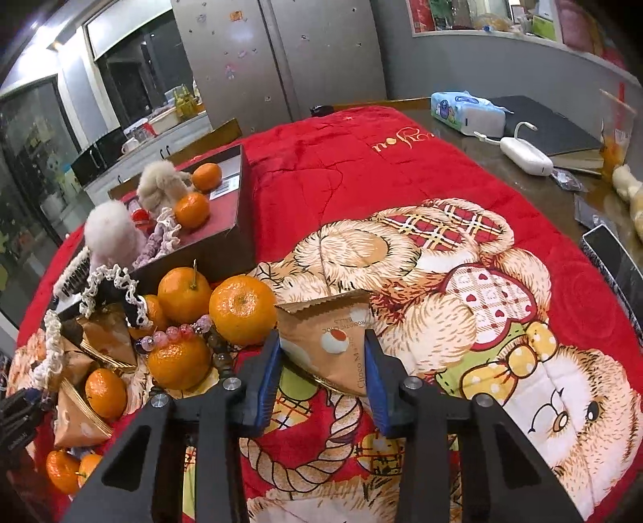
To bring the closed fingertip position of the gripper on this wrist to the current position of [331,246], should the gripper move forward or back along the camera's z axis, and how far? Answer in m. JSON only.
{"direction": "forward", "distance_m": 0.049}

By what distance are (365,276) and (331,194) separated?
0.107 m

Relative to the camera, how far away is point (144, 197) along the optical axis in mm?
226

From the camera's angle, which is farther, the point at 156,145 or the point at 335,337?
the point at 156,145

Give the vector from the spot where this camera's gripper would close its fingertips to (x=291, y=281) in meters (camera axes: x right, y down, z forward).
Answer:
(-0.020, -0.031, 0.033)

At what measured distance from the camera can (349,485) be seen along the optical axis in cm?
7.8

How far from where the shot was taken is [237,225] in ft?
0.509

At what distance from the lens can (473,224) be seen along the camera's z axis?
0.534 ft

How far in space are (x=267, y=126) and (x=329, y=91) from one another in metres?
0.356

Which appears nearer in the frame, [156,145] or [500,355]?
[500,355]

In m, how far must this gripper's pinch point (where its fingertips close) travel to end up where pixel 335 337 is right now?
0.022

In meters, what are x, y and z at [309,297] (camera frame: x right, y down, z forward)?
(-0.007, 0.015, 0.151)

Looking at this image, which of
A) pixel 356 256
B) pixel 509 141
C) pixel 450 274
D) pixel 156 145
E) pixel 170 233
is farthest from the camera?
pixel 156 145

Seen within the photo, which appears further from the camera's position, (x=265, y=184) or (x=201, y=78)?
(x=201, y=78)

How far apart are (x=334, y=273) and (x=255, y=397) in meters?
0.101

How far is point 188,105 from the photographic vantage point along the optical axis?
1201 millimetres

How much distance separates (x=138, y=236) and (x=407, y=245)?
25.3cm

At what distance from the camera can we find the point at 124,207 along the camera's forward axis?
18.2cm

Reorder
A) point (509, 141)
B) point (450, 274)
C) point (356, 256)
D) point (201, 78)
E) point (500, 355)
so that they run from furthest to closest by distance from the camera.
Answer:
1. point (201, 78)
2. point (509, 141)
3. point (356, 256)
4. point (450, 274)
5. point (500, 355)

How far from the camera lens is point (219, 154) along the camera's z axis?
0.296 metres

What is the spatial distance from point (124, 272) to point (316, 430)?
0.135m

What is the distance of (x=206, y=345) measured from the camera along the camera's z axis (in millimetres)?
127

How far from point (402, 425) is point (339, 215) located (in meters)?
0.168

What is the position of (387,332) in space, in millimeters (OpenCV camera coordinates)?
(35, 32, 126)

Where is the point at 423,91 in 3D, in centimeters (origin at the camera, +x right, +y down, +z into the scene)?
(43.9, -77.4, 78.1)

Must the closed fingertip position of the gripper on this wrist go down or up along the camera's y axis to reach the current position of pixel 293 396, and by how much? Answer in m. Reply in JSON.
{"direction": "down", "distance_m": 0.025}

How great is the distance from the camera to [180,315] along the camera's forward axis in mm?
141
